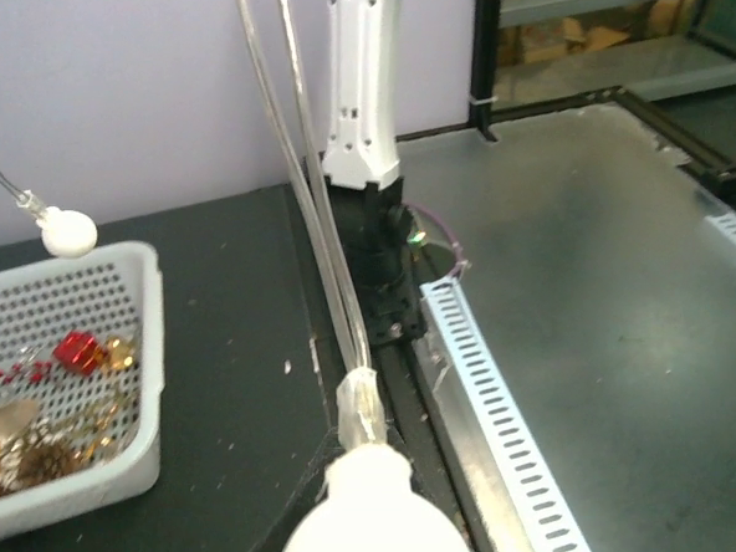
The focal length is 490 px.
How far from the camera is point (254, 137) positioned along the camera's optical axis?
0.757 metres

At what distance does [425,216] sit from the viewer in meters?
0.660

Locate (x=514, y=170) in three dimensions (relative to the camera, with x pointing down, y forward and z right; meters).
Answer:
(-0.154, 0.721, 0.214)

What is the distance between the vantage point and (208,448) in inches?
17.67

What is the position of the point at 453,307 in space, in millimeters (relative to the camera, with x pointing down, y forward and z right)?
(35, 544, 94)

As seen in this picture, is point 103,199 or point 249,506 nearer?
point 249,506

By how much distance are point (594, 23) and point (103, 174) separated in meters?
2.963

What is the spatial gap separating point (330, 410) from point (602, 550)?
24.9 centimetres

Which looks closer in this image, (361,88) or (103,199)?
(361,88)

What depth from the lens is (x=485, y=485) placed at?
0.404 metres

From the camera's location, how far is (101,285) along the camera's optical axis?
1.684 ft

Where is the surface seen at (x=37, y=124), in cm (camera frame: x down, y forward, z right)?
(-20.9, 66.7, -45.6)

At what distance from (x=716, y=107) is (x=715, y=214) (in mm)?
2187

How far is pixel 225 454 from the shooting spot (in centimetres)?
44.2

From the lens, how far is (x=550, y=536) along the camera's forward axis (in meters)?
0.372

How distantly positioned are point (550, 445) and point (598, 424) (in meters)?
0.051

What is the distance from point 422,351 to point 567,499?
0.609 ft

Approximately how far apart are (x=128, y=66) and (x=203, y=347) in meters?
0.400

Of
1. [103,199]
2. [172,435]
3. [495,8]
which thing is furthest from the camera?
[103,199]

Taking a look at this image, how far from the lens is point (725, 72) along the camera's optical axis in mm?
2356

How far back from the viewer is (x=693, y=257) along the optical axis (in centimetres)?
57.0

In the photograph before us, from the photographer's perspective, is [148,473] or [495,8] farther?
[495,8]

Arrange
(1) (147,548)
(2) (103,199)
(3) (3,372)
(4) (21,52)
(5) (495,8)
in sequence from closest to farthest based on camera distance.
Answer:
(1) (147,548) → (3) (3,372) → (4) (21,52) → (5) (495,8) → (2) (103,199)
